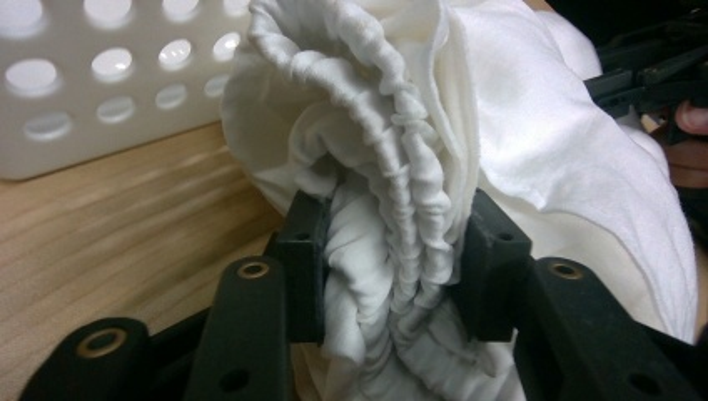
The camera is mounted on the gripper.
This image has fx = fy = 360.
Question: distance from the point at (x=39, y=72) to the basket wall at (x=91, y=76)?
Answer: 9 mm.

Question: If I'm looking through this camera, how far away is the basket wall at (x=91, y=76)?
Answer: 80 mm.

Question: I want to know how far the point at (x=463, y=304) is from the camera.
Answer: 80 mm.

Question: Are the camera and the point at (x=62, y=296) separated by more than 40 mm? Yes or no?
Answer: Yes.

Question: camera distance: the point at (x=27, y=179) less than the point at (x=39, y=72)? Yes or no?
Answer: No.

Question: how much further is the point at (x=503, y=32) than the point at (x=114, y=67) from the cam
Answer: 40 mm.

